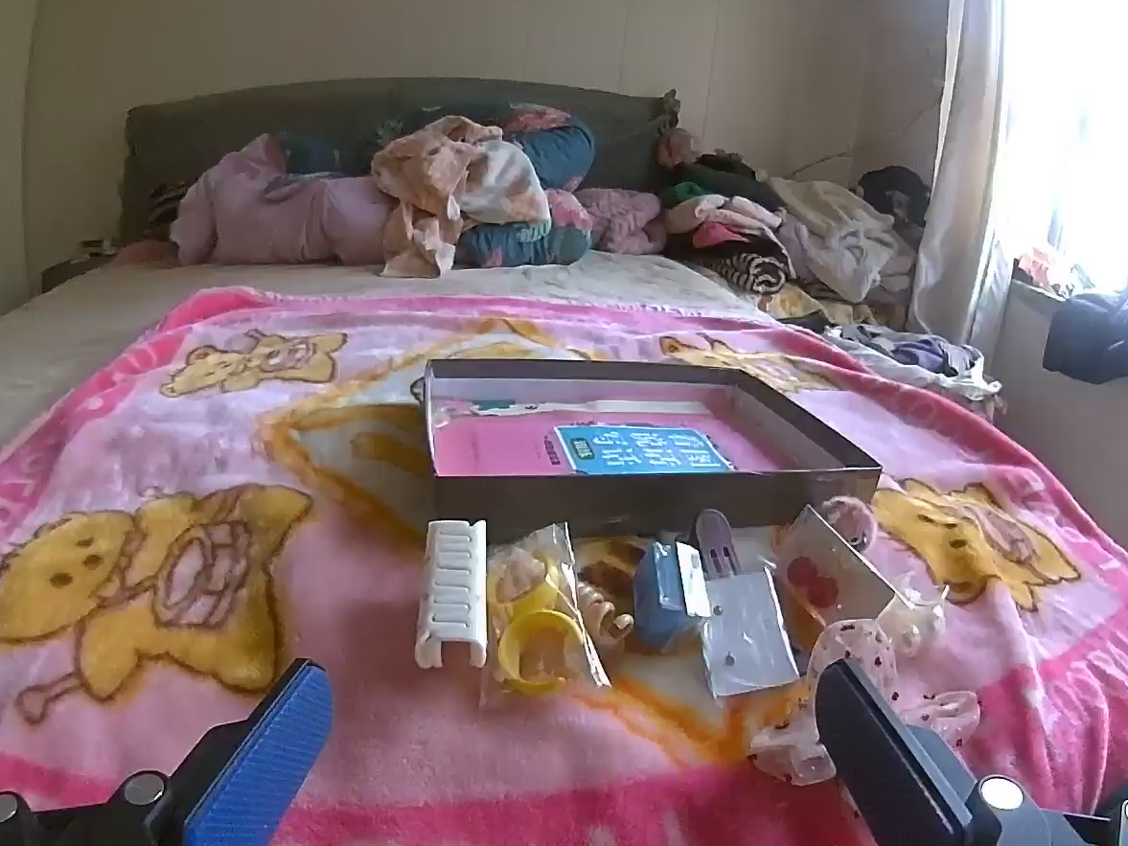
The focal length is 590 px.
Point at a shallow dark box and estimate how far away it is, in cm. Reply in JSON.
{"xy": [649, 494], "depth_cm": 32.9}
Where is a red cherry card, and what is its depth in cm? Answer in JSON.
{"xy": [812, 581], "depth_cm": 30.0}
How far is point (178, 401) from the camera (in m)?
0.452
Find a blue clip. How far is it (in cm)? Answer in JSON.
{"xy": [660, 600], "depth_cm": 25.6}
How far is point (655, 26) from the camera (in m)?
1.806
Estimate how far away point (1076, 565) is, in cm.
36.5
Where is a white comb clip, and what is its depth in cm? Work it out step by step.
Position in the image: (454, 600)
Opposite edges: (424, 594), (486, 594)
Size in the image = 486 − 424 = 62 px
Real size ≈ 2.6 cm
Depth = focal length × real size ÷ size in the image = 590 × 2.6 ÷ 62 = 24.7 cm
